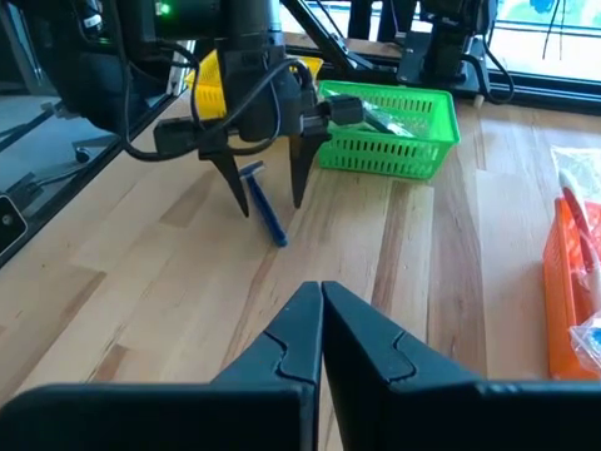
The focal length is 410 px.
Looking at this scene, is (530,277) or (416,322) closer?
(416,322)

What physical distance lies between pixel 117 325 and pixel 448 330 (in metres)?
0.256

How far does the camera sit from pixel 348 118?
1.157ft

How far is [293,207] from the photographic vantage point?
41.2 cm

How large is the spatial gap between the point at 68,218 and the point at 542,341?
430 millimetres

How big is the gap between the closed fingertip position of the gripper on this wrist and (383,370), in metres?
0.049

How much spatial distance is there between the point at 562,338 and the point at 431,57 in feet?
1.451

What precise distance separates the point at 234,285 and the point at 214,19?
206 millimetres

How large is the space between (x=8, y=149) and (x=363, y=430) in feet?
7.860

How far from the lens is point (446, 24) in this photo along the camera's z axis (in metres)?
0.548

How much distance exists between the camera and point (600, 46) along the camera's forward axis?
2677 millimetres

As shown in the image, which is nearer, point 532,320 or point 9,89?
point 532,320

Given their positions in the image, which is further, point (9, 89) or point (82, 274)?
point (9, 89)

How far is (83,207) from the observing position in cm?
40.3

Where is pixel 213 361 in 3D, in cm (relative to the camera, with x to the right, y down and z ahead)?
(-6.3, 9.8, 28.9)

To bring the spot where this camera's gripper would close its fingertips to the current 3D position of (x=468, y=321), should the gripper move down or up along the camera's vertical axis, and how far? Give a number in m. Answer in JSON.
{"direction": "down", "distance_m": 0.056}

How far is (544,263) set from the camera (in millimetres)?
365

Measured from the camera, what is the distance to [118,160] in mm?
462

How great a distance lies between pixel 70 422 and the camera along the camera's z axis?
0.034 meters

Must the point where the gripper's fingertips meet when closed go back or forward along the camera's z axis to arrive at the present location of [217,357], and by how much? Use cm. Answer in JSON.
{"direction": "forward", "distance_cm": 18.2}

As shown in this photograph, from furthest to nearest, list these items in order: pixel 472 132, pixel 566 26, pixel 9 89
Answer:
1. pixel 566 26
2. pixel 9 89
3. pixel 472 132

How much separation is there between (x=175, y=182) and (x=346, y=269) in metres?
0.213

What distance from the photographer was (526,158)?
0.484 m

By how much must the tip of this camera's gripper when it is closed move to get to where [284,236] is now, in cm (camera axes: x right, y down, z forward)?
(-2.1, -0.9, 26.6)

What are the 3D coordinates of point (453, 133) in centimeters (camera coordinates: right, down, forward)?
(15.5, -9.3, 41.5)

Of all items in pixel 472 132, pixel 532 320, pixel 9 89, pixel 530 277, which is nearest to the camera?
pixel 532 320

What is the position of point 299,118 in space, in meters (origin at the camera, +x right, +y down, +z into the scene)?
(-0.001, -0.080, 0.304)
